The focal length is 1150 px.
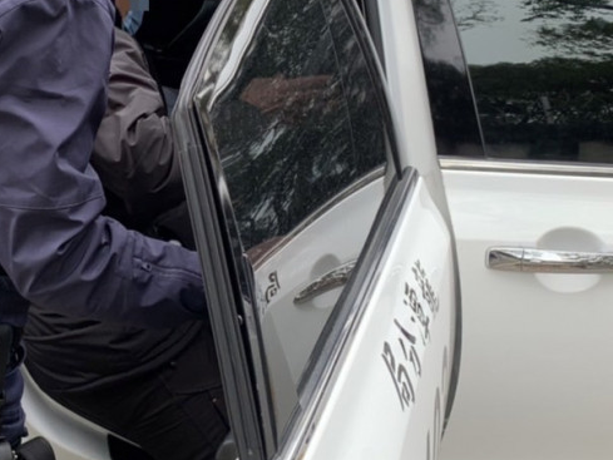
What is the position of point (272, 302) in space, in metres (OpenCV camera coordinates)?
(-0.04, 0.08, 1.35)

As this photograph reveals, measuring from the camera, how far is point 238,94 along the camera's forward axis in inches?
53.3

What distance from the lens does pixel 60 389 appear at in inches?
70.4

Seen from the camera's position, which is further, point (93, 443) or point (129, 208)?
point (93, 443)

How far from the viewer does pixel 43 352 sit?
1.74m

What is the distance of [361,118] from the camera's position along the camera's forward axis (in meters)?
1.77

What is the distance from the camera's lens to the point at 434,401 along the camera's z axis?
5.35ft

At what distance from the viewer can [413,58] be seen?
6.52 ft

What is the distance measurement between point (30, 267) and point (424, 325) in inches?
22.9

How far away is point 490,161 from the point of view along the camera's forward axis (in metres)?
2.01

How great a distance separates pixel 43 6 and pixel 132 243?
0.31 m

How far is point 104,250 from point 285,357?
9.3 inches

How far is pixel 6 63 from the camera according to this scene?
120 centimetres

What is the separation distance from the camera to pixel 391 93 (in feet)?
6.45

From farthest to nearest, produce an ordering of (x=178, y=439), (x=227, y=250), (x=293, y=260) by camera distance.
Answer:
1. (x=178, y=439)
2. (x=293, y=260)
3. (x=227, y=250)

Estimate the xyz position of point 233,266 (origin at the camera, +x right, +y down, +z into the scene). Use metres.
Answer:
(-0.08, 0.04, 1.21)

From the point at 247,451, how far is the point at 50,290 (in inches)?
11.4

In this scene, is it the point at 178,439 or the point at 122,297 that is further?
the point at 178,439

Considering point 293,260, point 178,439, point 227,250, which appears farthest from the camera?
point 178,439

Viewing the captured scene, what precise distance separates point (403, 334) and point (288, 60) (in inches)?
15.1

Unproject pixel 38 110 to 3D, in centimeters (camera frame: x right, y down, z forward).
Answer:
(-29, -13, 122)

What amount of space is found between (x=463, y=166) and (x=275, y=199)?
0.64 meters
